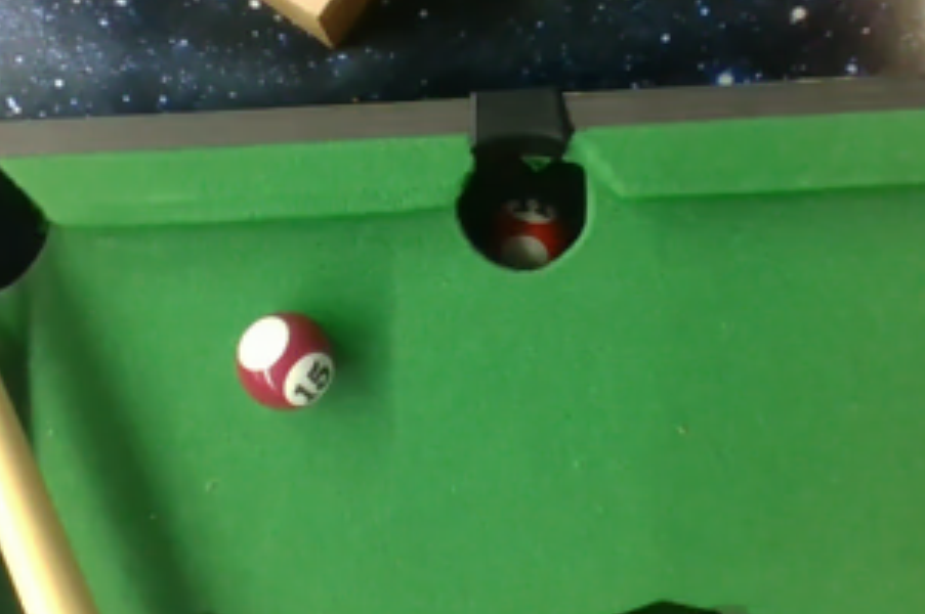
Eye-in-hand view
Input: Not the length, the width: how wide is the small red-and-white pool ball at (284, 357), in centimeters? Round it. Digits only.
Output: 2
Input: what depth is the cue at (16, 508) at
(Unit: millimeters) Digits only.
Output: 328
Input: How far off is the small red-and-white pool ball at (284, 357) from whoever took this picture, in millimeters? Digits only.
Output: 338
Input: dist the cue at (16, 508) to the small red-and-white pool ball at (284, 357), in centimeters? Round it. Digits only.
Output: 7
